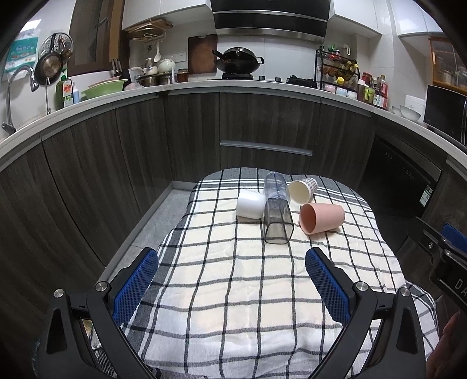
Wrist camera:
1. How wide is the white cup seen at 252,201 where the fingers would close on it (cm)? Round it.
6 centimeters
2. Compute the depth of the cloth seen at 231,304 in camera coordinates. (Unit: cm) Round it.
27 centimeters
